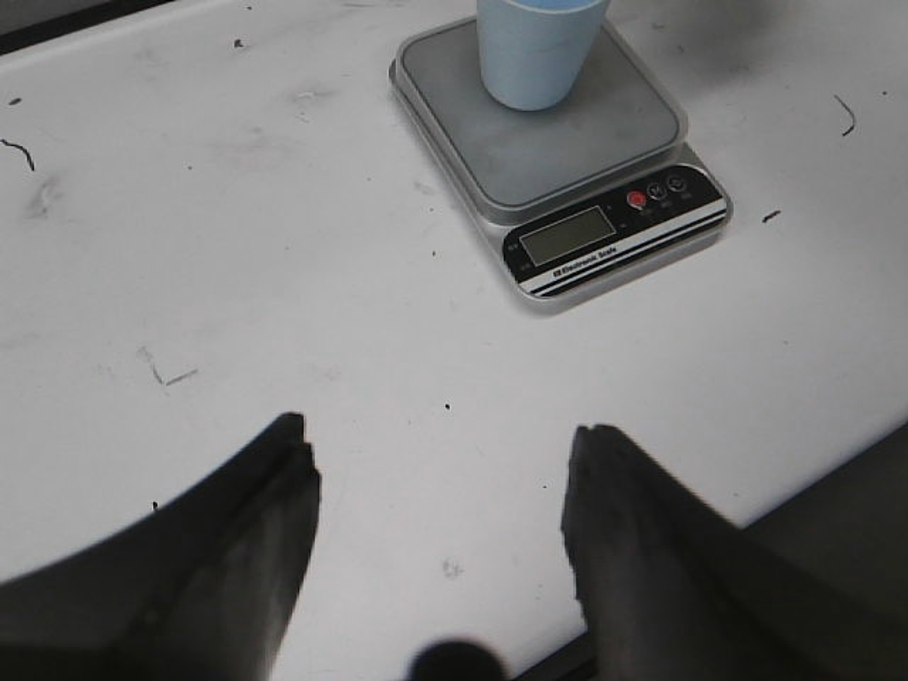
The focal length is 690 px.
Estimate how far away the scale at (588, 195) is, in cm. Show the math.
Real size ≈ 14.5 cm
Edge pixels: (463, 199), (656, 82)
Size in pixels = √((656 − 463)² + (199 − 82)²) = 226 px
Depth = focal length × real size ÷ size in pixels = 690 × 14.5 ÷ 226 = 44.3 cm
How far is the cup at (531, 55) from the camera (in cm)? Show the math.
Real size ≈ 5.9 cm
Edge pixels: (480, 55), (586, 55)
Size in pixels = 586 − 480 = 106 px
Depth = focal length × real size ÷ size in pixels = 690 × 5.9 ÷ 106 = 38.4 cm
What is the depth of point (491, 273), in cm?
41.1
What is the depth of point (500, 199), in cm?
39.2
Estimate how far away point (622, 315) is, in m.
0.402
